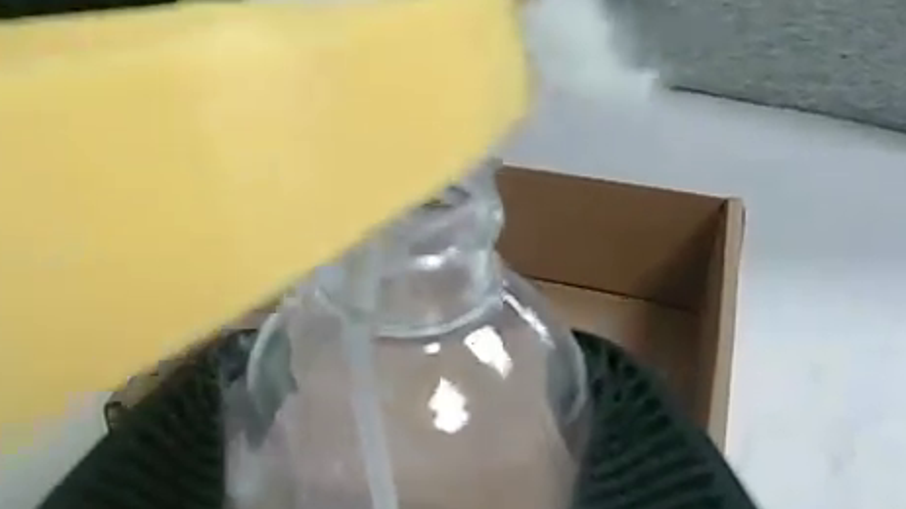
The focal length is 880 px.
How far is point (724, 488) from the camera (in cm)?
9.2
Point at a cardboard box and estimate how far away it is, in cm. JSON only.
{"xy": [636, 263], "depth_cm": 35.2}
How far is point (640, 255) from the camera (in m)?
0.350
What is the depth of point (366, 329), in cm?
9.7
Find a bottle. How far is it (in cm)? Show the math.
Pixel: (480, 388)
Endpoints: (247, 419), (586, 419)
Span in the image = 586 − 247 = 339 px
Physical span ≈ 4.1 cm
Depth = focal length × physical span / span in the image = 880 × 4.1 / 339 = 10.6 cm
